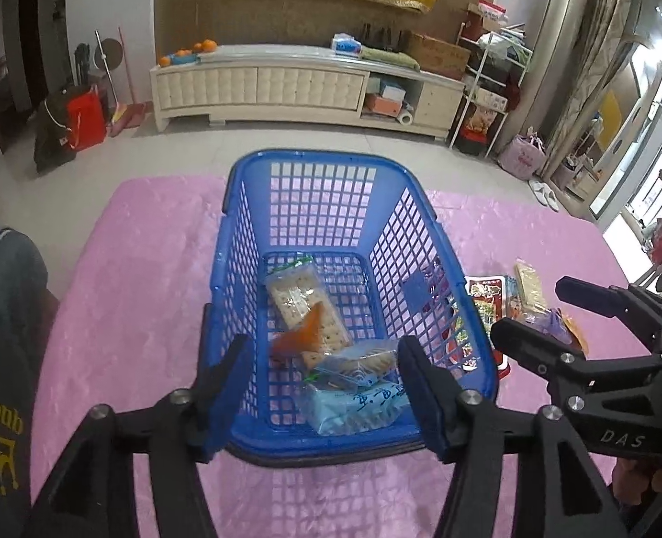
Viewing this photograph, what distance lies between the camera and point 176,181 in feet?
1.321

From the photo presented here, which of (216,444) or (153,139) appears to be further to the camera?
(153,139)

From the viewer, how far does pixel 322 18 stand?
118.0cm

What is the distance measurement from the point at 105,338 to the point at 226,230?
0.654 feet

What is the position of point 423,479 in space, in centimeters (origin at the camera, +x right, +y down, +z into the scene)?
(8.5, 19.2, 20.8)

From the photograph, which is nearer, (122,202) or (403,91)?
(122,202)

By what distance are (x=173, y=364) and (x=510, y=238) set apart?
1.712ft

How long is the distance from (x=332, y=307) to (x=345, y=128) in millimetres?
1418

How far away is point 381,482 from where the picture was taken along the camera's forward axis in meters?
0.204

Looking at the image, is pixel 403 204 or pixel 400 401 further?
pixel 403 204

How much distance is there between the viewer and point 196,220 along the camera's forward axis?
1.177ft

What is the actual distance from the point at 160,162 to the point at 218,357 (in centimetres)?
130.1

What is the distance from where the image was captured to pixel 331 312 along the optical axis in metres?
0.293

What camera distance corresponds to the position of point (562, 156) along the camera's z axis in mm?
1422

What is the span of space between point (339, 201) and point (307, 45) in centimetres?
155.7

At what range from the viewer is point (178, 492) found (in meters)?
0.041

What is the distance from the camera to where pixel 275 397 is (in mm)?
244

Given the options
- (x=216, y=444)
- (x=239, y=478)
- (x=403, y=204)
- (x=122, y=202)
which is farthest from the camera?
(x=122, y=202)

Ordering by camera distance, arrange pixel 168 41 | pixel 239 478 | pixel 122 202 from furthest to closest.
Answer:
pixel 168 41
pixel 122 202
pixel 239 478

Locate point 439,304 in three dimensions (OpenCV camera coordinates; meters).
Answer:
(0.084, 0.028, 0.216)

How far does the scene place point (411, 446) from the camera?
0.404 ft

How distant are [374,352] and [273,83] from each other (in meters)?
1.396

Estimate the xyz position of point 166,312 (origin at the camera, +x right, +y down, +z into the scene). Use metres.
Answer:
(-0.173, 0.047, 0.275)
